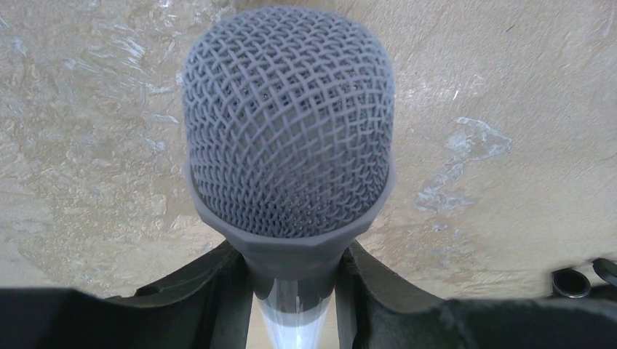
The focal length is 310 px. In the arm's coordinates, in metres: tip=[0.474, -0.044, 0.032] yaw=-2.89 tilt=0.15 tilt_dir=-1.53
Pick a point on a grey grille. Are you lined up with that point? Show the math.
Grey grille: pixel (288, 80)
Going straight down, the gripper lands at: (296, 228)
Gap right in the image ~ 0.000 m
Gap up in the image ~ 0.089 m
Image right, in the arm's axes = (cos(yaw), sin(yaw)) = (cos(-2.89), sin(-2.89)) = (-0.969, -0.249)
Image up, in the arm's axes = (-sin(yaw), cos(yaw)) = (0.249, -0.969)
Move = gap right * image right + gap up * image up = 0.000 * (-0.969, -0.249) + 0.089 * (0.249, -0.969) = (0.022, -0.086) m
New position = tip + move = (0.474, -0.044) + (0.022, -0.086) = (0.496, -0.130) m
Distance to move = sqrt(0.022**2 + (-0.086)**2) = 0.089 m
Lined up (within 0.02 m)? 0.089 >= 0.02, so no
